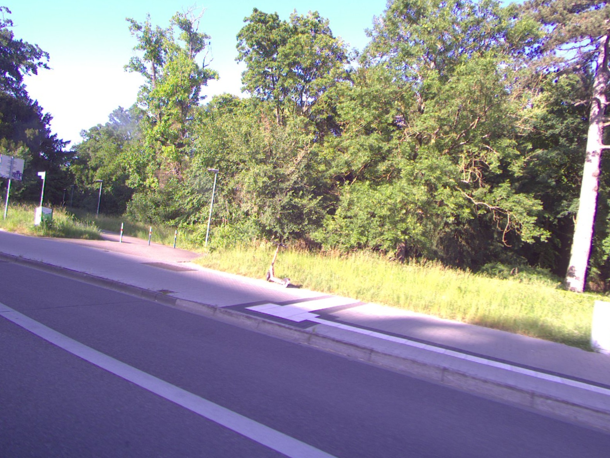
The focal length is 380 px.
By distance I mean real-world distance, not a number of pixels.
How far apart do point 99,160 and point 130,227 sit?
51737 mm

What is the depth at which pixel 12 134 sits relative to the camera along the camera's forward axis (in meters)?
36.8

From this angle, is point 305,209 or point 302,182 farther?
point 302,182

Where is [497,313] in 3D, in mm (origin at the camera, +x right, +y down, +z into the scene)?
(4570, 1932, 9143)

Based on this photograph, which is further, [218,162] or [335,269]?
[218,162]

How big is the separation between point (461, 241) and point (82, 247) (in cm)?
3429

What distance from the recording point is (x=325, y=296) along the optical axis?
10.2 metres

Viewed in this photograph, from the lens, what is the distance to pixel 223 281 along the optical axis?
10.5 m

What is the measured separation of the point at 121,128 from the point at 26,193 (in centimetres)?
4506

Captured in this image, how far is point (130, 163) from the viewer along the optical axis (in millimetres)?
39243

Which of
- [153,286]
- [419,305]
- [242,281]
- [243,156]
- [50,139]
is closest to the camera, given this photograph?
[153,286]

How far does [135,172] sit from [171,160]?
8.21 meters

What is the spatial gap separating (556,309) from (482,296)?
2.23 metres

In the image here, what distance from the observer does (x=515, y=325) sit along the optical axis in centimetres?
892

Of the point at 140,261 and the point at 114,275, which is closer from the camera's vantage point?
the point at 114,275

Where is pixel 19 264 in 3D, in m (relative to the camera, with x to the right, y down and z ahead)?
(-7.67, 0.93, 9.96)

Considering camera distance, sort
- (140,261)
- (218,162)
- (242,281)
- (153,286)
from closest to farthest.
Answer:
1. (153,286)
2. (242,281)
3. (140,261)
4. (218,162)

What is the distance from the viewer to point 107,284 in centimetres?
846

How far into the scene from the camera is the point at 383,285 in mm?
11927

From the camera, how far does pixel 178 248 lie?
853 inches

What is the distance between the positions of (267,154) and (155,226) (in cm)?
1672

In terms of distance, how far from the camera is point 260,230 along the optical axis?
22.2 metres

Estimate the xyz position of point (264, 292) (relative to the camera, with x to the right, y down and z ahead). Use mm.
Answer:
(-1025, 1535, 9441)
